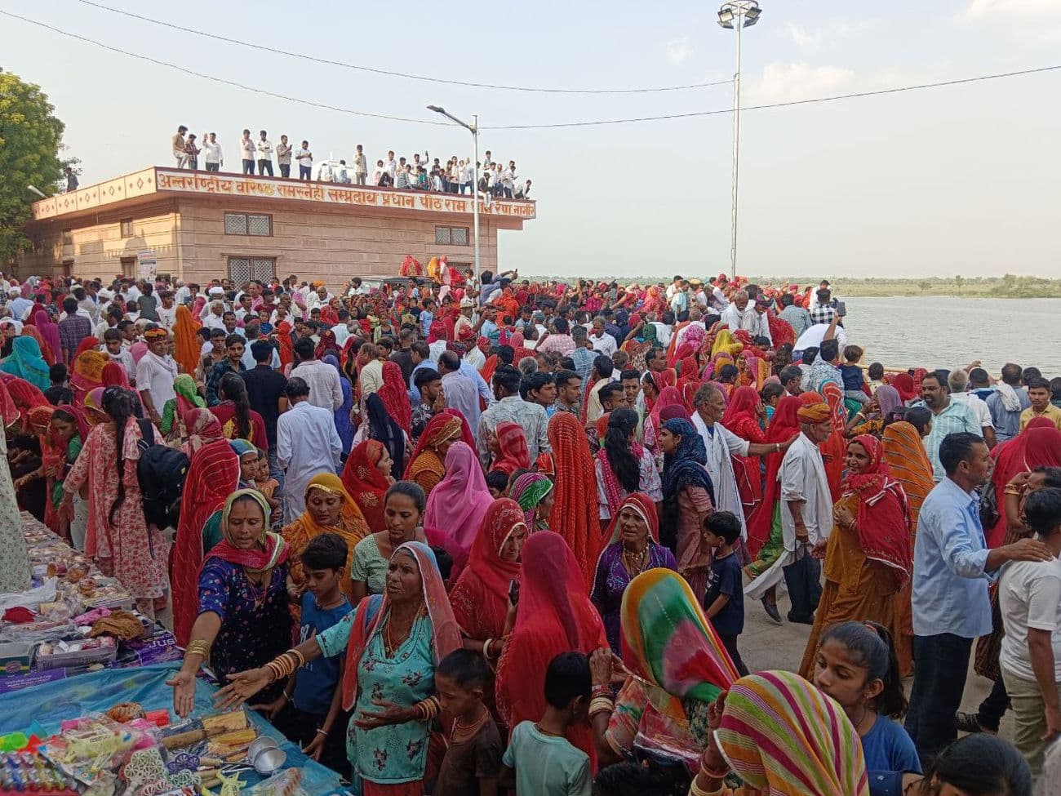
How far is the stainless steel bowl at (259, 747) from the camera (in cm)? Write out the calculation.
Edges: (247, 757), (276, 740)
True size: about 11.5 cm
Size in the image = sqrt((276 - 247)^2 + (757 - 740)^2) = 34 px
Focal length: about 830 px
Distance from the camera = focal length * true size / size in the image = 830 * 11.5 / 34 = 280.7 cm
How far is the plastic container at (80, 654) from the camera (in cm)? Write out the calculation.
Edges: (35, 658), (117, 649)
True size: about 35.4 cm
Size in the image = sqrt((117 - 35)^2 + (658 - 649)^2) = 82 px
Distance from the camera = focal length * true size / size in the image = 830 * 35.4 / 82 = 358.3 cm
